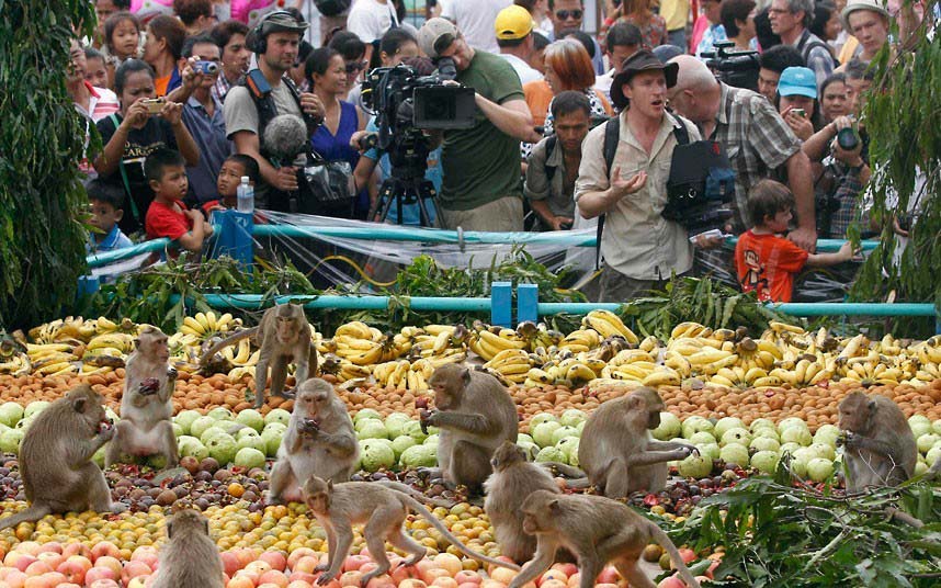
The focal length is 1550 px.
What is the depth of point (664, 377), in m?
10.250
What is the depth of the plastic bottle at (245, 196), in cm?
1265.6
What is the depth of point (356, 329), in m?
11.406
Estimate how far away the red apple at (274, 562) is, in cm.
662.9
